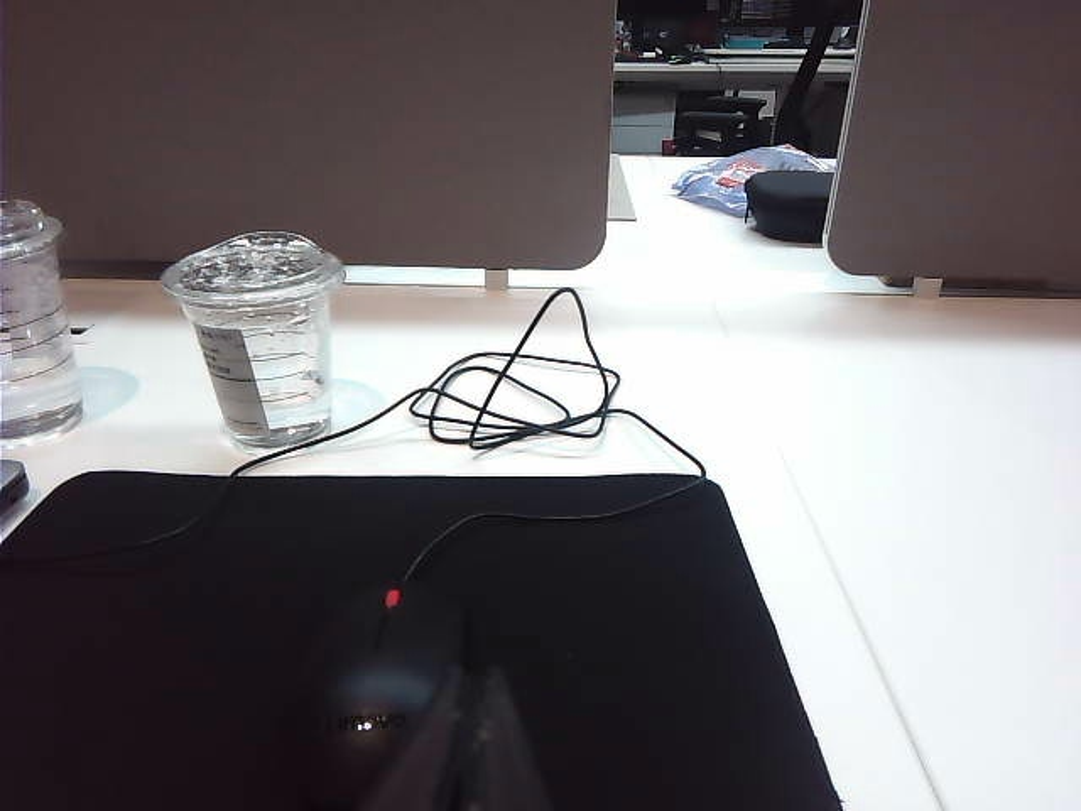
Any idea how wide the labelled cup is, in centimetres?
7.5

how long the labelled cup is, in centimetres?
12.6

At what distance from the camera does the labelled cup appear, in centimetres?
42.0

